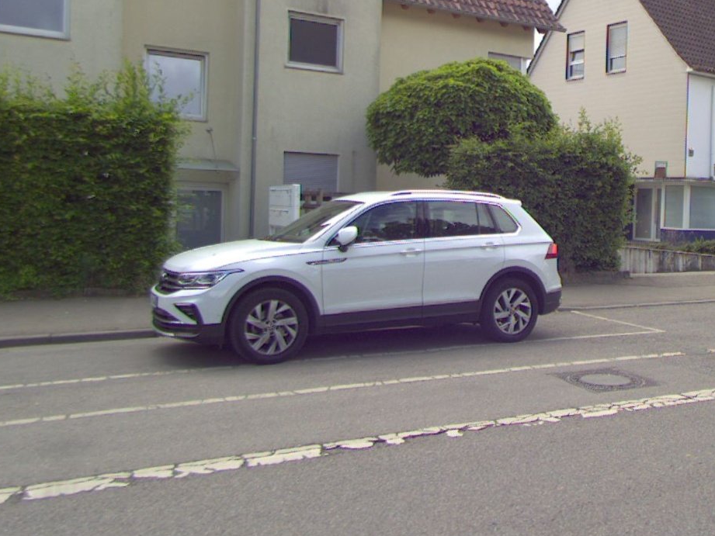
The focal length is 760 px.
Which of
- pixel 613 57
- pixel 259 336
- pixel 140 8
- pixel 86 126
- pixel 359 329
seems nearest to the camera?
pixel 259 336

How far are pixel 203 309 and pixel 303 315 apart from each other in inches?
36.1

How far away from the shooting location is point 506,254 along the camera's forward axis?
8416 millimetres

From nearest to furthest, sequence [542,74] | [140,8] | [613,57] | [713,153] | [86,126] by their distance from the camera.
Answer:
[86,126]
[140,8]
[713,153]
[613,57]
[542,74]

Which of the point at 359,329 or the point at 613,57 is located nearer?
the point at 359,329

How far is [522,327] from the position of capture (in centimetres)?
863

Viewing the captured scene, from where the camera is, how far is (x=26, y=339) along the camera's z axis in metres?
8.83

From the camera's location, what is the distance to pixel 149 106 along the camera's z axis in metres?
11.4

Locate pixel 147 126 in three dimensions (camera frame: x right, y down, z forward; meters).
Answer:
(-2.81, -1.90, 11.23)

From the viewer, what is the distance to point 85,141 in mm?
11090

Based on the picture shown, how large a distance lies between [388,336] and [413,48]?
432 inches

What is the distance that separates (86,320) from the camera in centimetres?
939

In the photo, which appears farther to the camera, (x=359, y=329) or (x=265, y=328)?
(x=359, y=329)

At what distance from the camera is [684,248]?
19045 mm

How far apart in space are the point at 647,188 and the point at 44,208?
2191cm

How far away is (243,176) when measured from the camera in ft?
52.2

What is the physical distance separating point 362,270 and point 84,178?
499 cm

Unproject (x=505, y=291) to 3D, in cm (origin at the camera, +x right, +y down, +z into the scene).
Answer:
(165, 26, 847)

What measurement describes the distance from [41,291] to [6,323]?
6.29ft

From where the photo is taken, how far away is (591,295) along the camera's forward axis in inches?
464

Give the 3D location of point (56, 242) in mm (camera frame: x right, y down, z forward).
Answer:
(-3863, -356, 11132)

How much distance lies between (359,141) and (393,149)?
222 cm

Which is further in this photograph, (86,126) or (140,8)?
(140,8)
